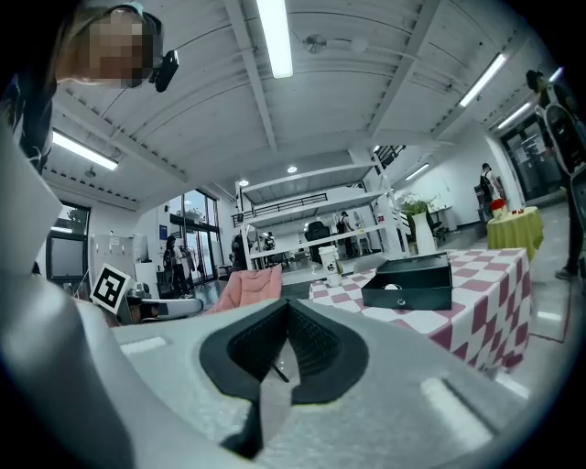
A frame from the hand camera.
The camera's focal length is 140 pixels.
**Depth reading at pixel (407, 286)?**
~1.2 ft

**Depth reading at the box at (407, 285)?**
~1.2 ft

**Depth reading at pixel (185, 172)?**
~7.7 ft

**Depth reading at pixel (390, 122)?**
~6.5 ft

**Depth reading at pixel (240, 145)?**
~7.1 ft

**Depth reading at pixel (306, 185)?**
~6.7 ft

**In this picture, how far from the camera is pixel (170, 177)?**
~7.2 ft

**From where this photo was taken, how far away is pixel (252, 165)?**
~8.0 ft

